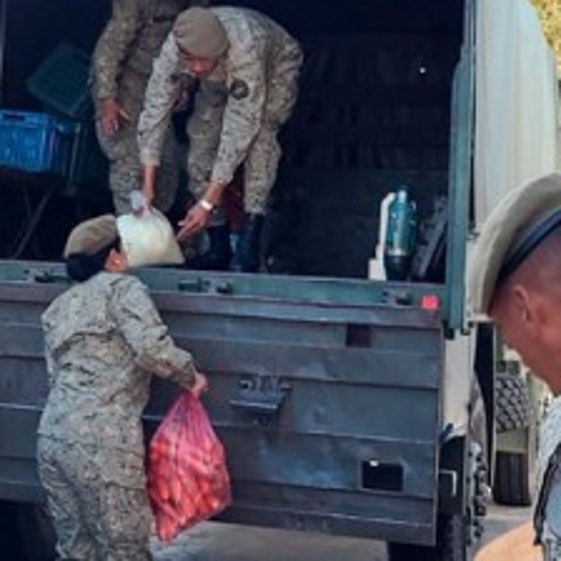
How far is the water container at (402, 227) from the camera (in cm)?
552.7
